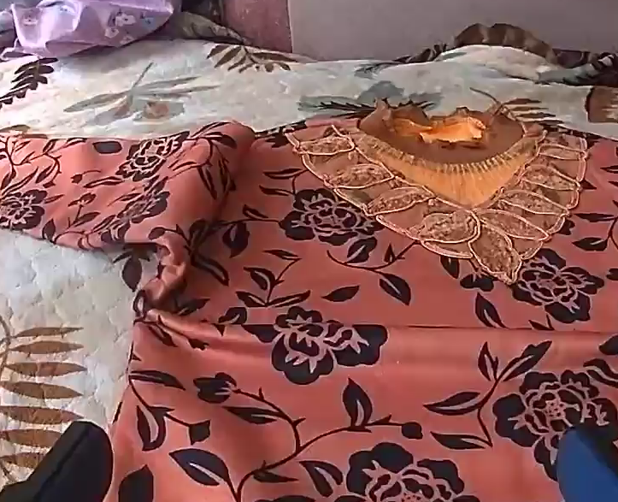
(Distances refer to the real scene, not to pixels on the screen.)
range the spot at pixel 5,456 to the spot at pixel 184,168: 23.4 centimeters
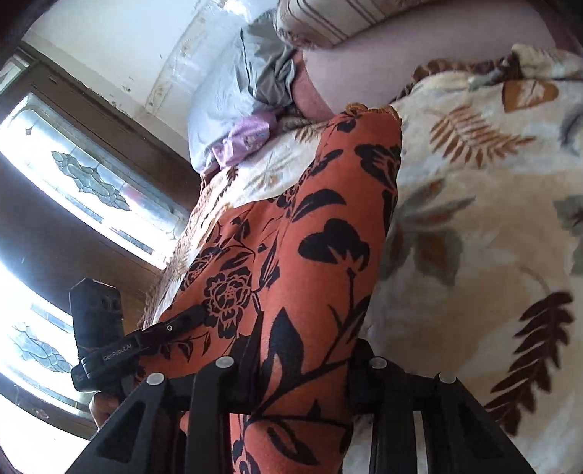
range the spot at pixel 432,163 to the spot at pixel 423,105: 16.3 centimeters
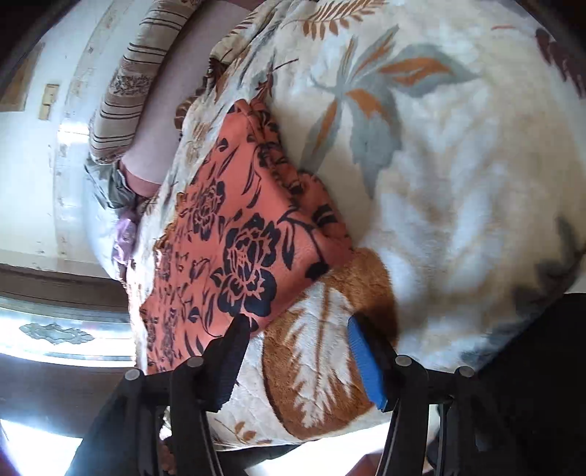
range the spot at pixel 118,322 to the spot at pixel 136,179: 98.0 centimeters
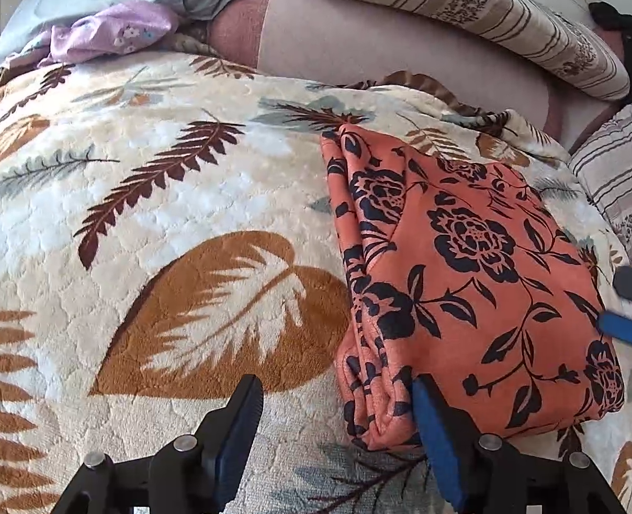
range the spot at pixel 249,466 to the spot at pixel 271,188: 20.3 centimeters
